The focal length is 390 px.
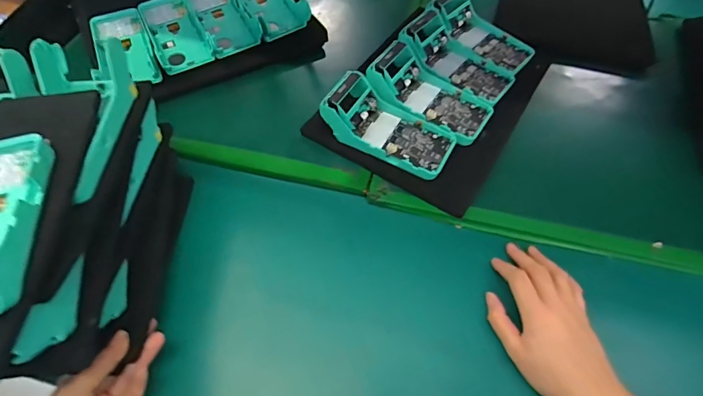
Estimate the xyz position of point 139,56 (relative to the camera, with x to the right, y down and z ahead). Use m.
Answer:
(-0.327, -0.219, 0.603)

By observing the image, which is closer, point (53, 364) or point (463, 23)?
point (53, 364)

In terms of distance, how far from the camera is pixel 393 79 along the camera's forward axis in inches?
20.54

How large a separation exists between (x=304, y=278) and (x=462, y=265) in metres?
0.228

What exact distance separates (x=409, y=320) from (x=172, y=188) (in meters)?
0.351

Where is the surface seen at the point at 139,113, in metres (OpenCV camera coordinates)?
(-0.230, -0.093, 0.428)

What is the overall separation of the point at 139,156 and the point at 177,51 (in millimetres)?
259

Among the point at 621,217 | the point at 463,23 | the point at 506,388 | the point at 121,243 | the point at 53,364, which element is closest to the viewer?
the point at 53,364

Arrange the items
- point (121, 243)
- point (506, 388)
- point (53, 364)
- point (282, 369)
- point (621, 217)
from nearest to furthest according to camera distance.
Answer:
point (53, 364) < point (121, 243) < point (506, 388) < point (282, 369) < point (621, 217)

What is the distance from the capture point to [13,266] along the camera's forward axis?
0.274 m

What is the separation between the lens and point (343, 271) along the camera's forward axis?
1.867 feet

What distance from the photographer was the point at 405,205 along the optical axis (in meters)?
0.496

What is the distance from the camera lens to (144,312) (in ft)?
1.361

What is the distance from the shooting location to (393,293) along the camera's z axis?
54.6 cm

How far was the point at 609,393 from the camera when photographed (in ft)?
1.159

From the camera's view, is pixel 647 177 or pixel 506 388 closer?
pixel 506 388

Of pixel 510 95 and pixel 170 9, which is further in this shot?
pixel 170 9

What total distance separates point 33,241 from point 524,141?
75.9 centimetres

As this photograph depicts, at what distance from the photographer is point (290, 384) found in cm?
54.6

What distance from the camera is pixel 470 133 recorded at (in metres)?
0.517

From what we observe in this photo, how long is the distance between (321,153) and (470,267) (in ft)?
0.818

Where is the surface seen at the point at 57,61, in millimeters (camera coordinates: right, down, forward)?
(-305, -142, 407)

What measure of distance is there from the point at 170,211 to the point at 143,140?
0.286ft
